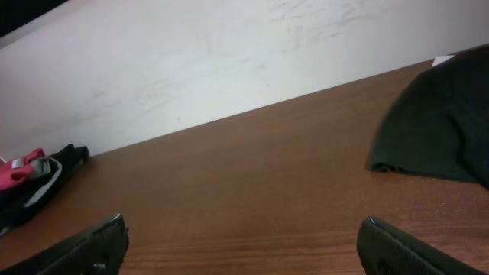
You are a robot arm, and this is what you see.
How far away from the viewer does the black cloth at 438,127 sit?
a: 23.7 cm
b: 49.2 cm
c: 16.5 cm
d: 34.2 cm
d
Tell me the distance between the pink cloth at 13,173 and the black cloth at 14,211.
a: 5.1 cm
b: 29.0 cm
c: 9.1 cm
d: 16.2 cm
c
